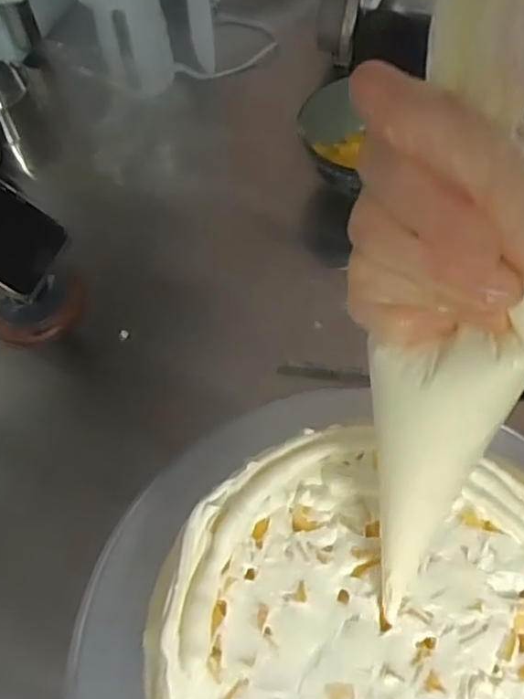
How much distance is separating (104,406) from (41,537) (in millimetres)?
216

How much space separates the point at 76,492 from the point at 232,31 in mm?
679

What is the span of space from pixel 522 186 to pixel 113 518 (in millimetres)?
899

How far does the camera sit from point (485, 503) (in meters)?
0.287

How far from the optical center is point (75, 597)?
93.5 cm

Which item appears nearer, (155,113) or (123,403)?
(155,113)

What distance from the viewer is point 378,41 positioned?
736 millimetres

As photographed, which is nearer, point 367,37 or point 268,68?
point 367,37

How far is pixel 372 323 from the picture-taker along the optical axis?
0.224 meters

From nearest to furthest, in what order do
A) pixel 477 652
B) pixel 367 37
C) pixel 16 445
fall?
pixel 477 652 → pixel 367 37 → pixel 16 445

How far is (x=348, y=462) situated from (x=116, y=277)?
754mm

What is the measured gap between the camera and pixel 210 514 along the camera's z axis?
298mm

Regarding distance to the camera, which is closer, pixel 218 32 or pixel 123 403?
pixel 218 32

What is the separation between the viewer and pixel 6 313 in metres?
0.597

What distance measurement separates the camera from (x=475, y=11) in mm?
178

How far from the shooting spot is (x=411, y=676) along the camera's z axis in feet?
0.836

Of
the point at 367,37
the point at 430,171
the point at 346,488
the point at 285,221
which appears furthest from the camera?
the point at 285,221

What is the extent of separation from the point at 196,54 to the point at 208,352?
50.9 centimetres

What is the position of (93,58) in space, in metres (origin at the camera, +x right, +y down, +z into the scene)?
(-0.189, -0.327, 0.722)

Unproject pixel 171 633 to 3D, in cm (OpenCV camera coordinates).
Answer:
(-3.7, 11.5, 27.2)

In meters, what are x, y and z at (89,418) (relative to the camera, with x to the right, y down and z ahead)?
(-0.269, 0.106, 1.025)

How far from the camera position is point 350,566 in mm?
278

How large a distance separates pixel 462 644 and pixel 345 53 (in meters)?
0.649
